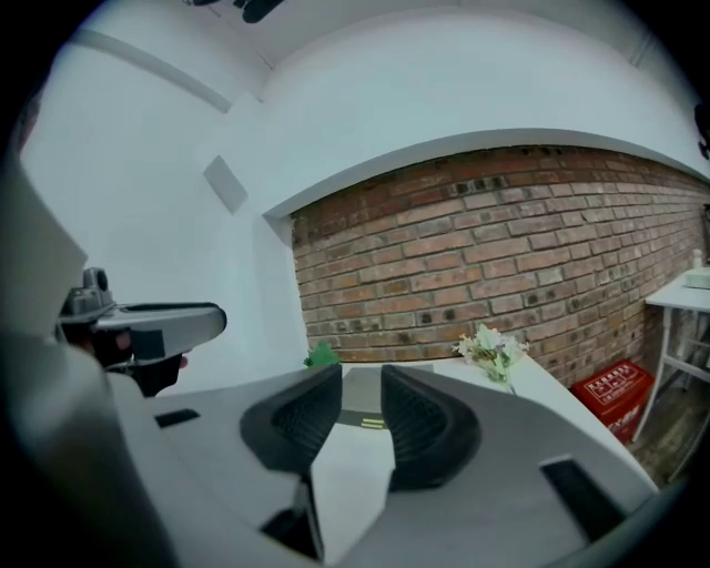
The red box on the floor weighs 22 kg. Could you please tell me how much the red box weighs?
The red box weighs 22 kg.

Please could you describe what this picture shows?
It shows a gripper with two dark fingers in front of a white table with pale flowers, with a brick wall behind, a red box on the floor to the right and another gripper-like device on the left.

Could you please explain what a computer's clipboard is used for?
It temporarily stores copied or cut content so that it can be pasted somewhere else.

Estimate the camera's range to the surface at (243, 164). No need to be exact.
544 millimeters.

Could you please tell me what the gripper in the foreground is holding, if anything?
Nothing, as far as I can see.

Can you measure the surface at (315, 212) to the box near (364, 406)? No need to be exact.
726 millimeters.

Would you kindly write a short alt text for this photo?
A wide-angle view past a gripper's dark fingers towards a white table, flowers and a brick wall.

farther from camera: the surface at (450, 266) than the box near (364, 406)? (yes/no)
Yes.

